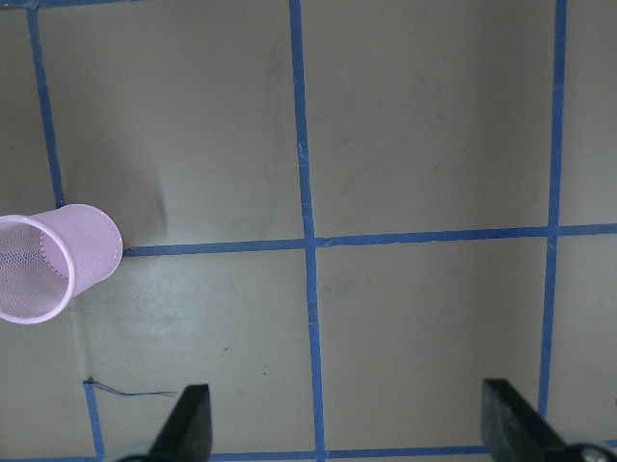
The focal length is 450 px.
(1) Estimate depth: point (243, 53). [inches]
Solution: 16.3 in
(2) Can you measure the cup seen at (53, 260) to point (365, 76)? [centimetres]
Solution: 35.8 cm
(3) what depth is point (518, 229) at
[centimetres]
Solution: 43.9 cm
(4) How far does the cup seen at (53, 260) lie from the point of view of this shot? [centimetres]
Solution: 45.3 cm
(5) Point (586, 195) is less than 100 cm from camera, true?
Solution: Yes
